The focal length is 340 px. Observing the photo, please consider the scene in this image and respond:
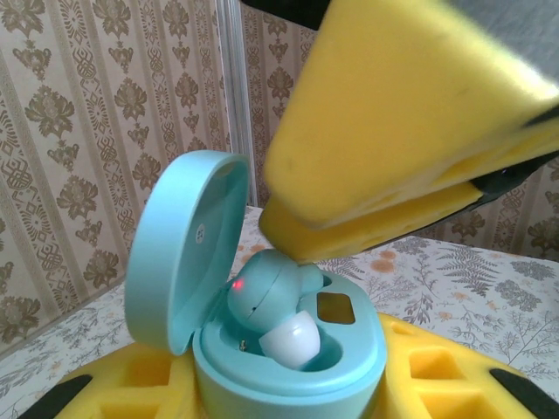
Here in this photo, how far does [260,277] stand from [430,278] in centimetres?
56.4

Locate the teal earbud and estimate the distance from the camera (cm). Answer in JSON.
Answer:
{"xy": [266, 300], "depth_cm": 6.4}

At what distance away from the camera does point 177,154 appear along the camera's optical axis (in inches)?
28.48

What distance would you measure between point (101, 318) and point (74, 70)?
14.97 inches

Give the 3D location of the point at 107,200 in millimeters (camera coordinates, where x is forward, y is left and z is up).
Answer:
(596, 307, 17)

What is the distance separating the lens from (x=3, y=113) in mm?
445

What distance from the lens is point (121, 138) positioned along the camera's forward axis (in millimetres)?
601

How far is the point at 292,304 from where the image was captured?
6.6 cm

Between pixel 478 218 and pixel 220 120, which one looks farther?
pixel 220 120

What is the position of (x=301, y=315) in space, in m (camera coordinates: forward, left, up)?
(0.066, -0.004, -0.020)

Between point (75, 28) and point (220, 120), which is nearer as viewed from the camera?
point (75, 28)

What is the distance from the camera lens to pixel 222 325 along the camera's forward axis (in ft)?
0.221

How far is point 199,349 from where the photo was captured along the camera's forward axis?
6.3cm

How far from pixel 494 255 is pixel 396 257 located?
0.176m

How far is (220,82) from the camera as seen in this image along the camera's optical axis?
2.627ft

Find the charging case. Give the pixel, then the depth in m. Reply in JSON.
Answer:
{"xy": [287, 372], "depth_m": 0.056}

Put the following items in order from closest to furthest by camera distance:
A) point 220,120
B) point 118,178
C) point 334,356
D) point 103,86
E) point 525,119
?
point 525,119, point 334,356, point 103,86, point 118,178, point 220,120

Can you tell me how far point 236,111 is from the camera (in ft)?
2.754

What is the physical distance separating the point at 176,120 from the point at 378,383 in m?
0.722
